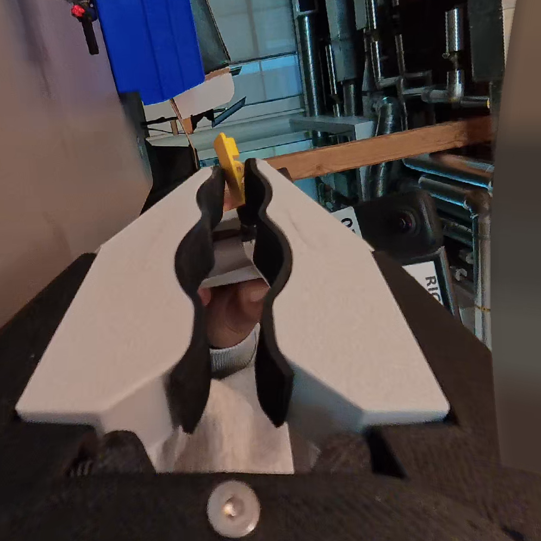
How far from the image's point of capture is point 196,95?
53.6cm

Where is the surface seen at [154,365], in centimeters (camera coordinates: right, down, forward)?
(-1.9, 1.5, 7.2)

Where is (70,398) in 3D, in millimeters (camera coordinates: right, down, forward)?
(-30, 19, 67)

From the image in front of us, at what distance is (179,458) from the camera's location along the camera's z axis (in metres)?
0.196

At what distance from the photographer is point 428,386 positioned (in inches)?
2.88

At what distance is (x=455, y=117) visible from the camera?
142.22 inches

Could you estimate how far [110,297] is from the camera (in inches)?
3.27

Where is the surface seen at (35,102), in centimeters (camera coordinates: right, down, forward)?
(-12.2, -8.7, 20.7)

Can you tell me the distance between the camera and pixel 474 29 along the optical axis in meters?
2.614

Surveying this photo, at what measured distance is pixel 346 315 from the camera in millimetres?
83

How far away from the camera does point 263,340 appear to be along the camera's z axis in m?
0.079

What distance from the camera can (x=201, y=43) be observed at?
1.630ft
